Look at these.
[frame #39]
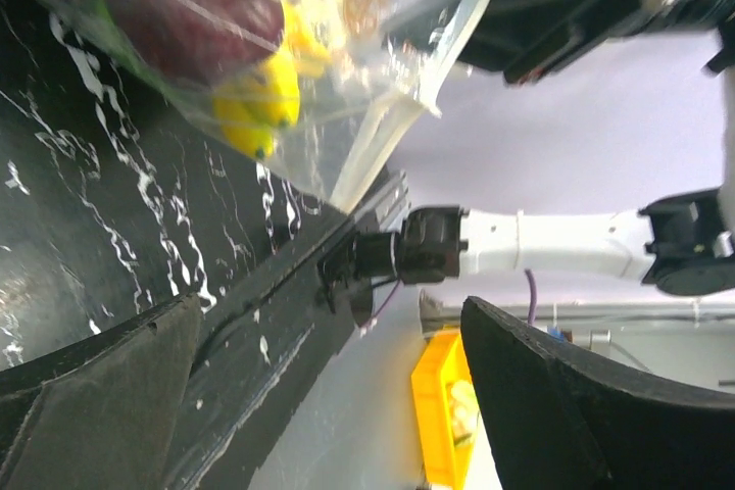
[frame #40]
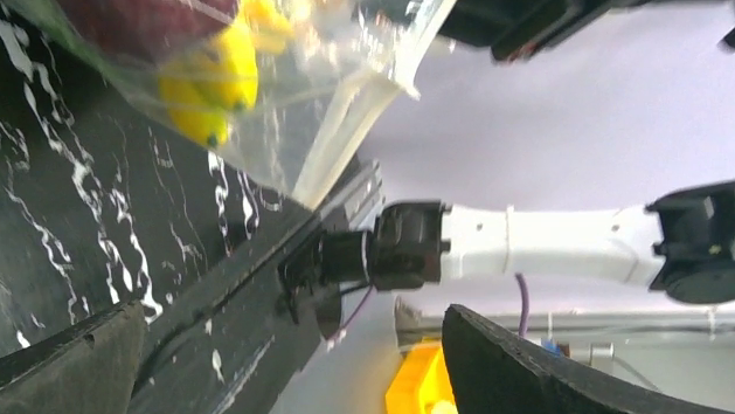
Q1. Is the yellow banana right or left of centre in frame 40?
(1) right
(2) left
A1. 2

